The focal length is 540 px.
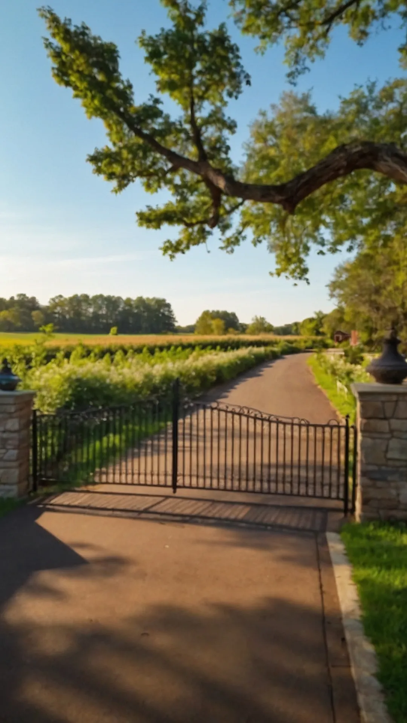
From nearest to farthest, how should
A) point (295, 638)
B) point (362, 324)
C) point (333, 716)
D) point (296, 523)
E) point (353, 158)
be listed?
point (333, 716) → point (295, 638) → point (296, 523) → point (353, 158) → point (362, 324)

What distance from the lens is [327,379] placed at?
24.1m

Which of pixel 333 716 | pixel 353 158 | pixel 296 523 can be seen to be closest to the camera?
pixel 333 716

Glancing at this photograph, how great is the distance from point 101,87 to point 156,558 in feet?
28.4

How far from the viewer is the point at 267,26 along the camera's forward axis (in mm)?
9992

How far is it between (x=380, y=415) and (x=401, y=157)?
384 cm

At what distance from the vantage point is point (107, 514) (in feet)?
21.9

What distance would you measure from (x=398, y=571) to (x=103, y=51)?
9809 millimetres

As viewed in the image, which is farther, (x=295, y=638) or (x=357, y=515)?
(x=357, y=515)

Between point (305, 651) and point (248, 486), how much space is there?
459 cm

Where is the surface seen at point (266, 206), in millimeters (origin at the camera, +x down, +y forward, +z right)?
(-3871, 13500, 1570)

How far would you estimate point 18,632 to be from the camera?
389 cm

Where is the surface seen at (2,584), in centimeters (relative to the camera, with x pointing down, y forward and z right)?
(192, 463, -173)

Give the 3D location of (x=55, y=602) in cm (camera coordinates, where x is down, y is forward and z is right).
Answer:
(193, 431, -118)

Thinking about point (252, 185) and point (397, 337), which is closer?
point (397, 337)

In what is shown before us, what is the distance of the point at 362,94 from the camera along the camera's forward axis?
11758 mm

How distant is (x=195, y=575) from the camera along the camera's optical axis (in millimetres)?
4867

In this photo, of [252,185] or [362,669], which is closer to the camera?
[362,669]

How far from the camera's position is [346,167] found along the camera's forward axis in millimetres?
8047

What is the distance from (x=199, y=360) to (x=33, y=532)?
16.7 m

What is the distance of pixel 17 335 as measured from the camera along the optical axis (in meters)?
45.5

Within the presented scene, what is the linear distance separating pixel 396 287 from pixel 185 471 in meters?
23.5

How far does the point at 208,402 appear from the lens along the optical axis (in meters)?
13.4
